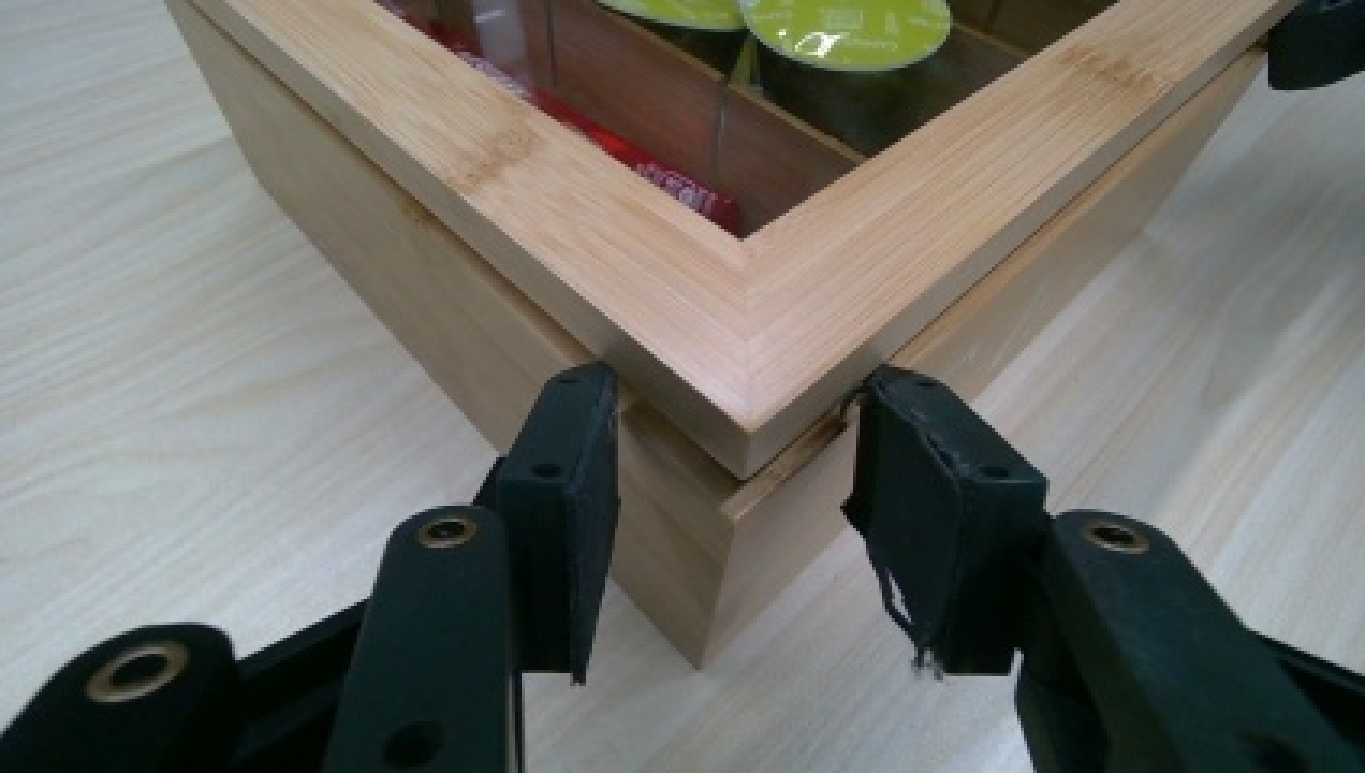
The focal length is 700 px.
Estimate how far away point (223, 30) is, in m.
0.17
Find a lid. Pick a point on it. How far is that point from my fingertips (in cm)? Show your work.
Where the fingertips would meet: pixel (742, 432), depth ~ 11.4 cm
Lid: pixel (854, 37), depth ~ 17.1 cm
Forward = object depth - fingertip depth = 17.1 - 11.4 = 5.7 cm
Right of the fingertips ~ 3.3 cm
Down from the fingertips ~ -9.3 cm
Total distance = sqrt(forward**2 + right**2 + down**2) = sqrt(5.7**2 + 3.3**2 + (-9.3)**2) = 11.4 cm
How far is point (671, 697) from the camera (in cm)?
15.3
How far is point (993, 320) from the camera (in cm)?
13.7
